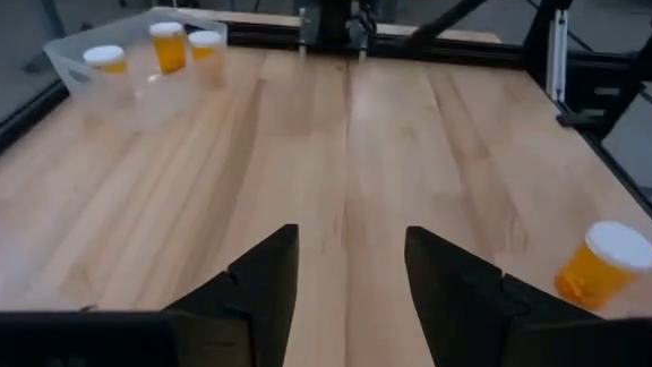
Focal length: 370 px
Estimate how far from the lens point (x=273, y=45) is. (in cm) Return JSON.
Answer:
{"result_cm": 69.0}
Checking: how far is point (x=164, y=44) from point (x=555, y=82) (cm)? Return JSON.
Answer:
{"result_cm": 62.6}
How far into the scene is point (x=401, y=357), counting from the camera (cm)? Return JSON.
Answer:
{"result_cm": 27.3}
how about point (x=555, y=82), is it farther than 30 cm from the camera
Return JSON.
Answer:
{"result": true}
